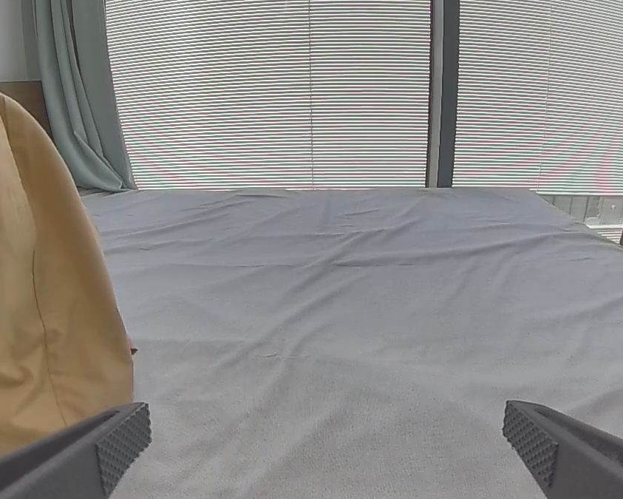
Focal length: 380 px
<question>Which is farther out, point <480, 459> or point <168, 109>?</question>
<answer>point <168, 109></answer>
<question>Depth of point <118, 160> from the viewer in meters? A rough figure will do. Leave out the unit.</question>
<answer>1.5</answer>
<question>how far apart point <134, 320> and point <518, 49>
(Unit: meters) A rough figure will do. Leave out the unit.</question>
<answer>1.5</answer>
<question>Please compute the straight-line distance between point <480, 459> and point <492, 92>. (Unit: meters) A rough figure will do. Leave out the unit.</question>
<answer>1.4</answer>
<question>Where along the depth axis is point <518, 49>, counting from the camera in meters? A rough figure will do. Leave out the unit.</question>
<answer>1.2</answer>
